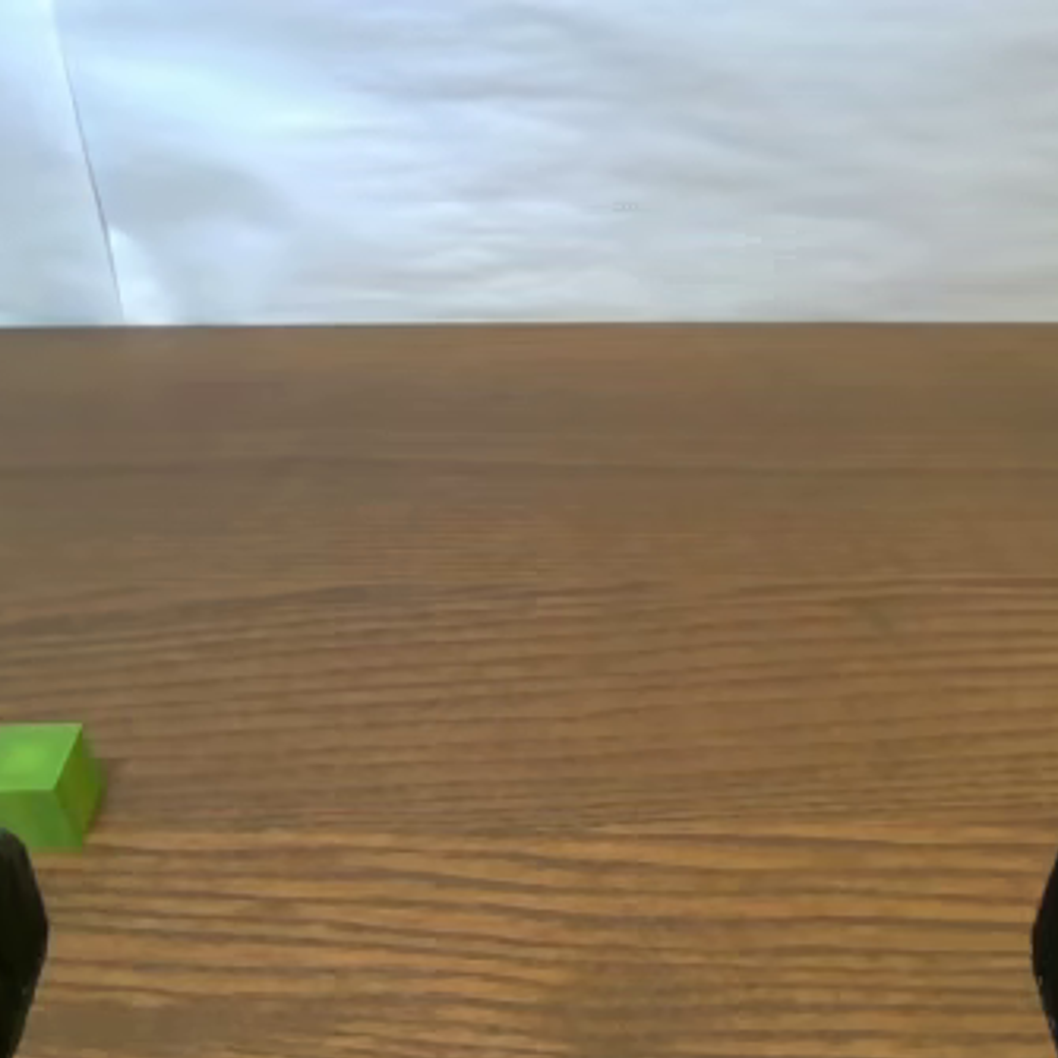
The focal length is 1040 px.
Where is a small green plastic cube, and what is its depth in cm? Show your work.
Position in the image: (36, 775)
Edge pixels: (33, 724), (33, 847)
Span in the image = 847 − 724 = 123 px
Actual span ≈ 3.6 cm
Depth = focal length × actual span / span in the image = 1040 × 3.6 / 123 = 30.4 cm
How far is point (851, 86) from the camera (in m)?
0.543
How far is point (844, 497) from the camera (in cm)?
45.7
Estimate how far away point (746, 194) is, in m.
0.577
